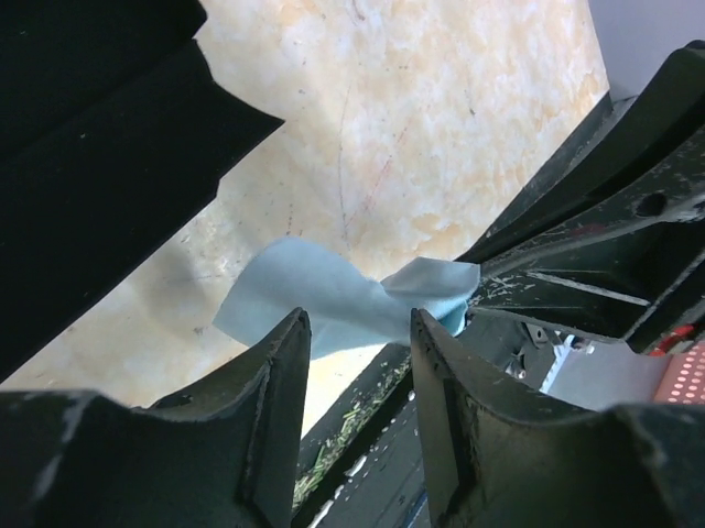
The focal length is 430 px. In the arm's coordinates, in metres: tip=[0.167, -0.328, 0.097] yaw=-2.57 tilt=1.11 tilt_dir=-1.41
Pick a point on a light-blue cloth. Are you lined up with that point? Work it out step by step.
Light-blue cloth: pixel (356, 310)
Spot straight below the gripper: (338, 318)
Error right in the image ≈ 0.005 m
Error up in the image ≈ 0.003 m
Image right, in the arm's axes = (cos(yaw), sin(yaw)) = (cos(-2.57), sin(-2.57)) = (-0.841, -0.541)
Image up, in the arm's axes = (-sin(yaw), cos(yaw)) = (0.541, -0.841)
Move = error right × image right + error up × image up = 0.005 × (-0.841, -0.541) + 0.003 × (0.541, -0.841) = (-0.003, -0.005) m
Goal = tip + move = (0.167, -0.328) + (-0.003, -0.005) = (0.164, -0.333) m
Length of the move = √((-0.003)² + (-0.005)²) = 0.006 m
Lined up (within 0.02 m)? 0.006 < 0.02, so yes
